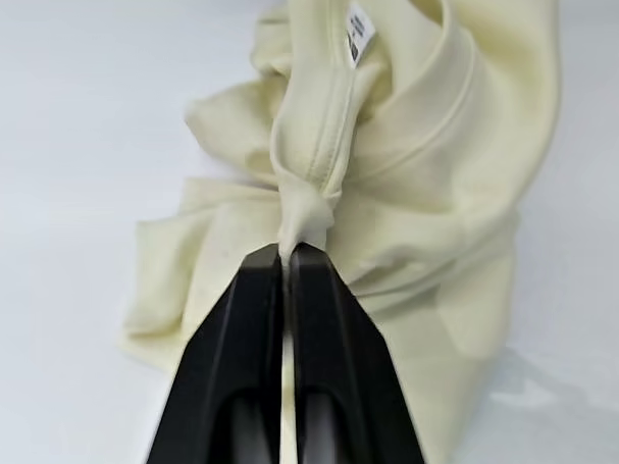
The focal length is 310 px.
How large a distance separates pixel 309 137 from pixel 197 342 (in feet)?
0.24

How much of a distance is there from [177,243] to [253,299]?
0.389ft

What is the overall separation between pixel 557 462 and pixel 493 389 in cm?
3.7

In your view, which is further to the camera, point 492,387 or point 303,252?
point 492,387

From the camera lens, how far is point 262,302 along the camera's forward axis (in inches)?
2.53

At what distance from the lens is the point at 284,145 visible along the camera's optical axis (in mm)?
104

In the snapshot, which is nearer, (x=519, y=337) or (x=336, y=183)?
(x=336, y=183)

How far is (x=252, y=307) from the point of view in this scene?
6.3 centimetres

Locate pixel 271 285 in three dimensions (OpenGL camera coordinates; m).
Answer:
(-0.008, -0.012, -0.069)

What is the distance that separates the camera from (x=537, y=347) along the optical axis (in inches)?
5.41

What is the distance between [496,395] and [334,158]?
12.5cm

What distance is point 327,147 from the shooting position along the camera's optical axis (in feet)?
0.34

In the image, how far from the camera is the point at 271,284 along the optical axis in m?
0.07

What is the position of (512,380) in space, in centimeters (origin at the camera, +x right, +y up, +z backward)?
(9.0, -6.6, -13.4)

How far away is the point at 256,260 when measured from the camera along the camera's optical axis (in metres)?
0.08

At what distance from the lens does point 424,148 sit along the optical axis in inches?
4.64

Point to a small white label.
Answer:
[358,34]

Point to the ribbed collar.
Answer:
(432, 110)
